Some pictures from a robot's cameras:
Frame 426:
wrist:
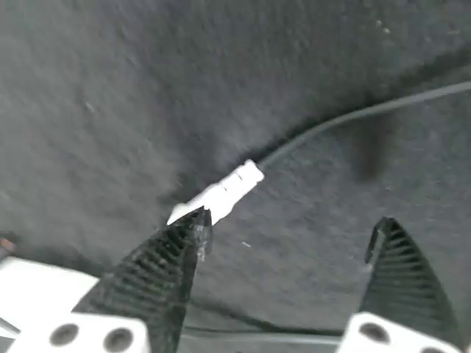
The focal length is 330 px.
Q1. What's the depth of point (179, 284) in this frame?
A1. 9.5 centimetres

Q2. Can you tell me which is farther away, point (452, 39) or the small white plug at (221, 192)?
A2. The small white plug at (221, 192)

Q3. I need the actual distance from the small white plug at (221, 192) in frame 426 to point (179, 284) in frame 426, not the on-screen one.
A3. 4.6 centimetres

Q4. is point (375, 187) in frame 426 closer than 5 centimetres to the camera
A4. No

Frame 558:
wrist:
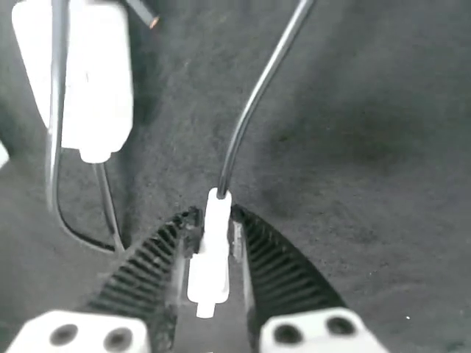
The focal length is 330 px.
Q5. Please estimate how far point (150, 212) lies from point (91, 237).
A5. 4.5 centimetres

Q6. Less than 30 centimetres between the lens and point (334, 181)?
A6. Yes

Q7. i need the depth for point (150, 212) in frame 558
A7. 17.7 centimetres

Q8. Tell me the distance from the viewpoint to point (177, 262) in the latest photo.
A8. 10.1 centimetres

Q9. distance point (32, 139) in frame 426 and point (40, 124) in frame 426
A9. 0.8 centimetres

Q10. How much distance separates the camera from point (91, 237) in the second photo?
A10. 19.5 centimetres

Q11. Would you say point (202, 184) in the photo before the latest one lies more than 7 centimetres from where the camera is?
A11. Yes

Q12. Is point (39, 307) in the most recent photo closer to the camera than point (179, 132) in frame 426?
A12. No

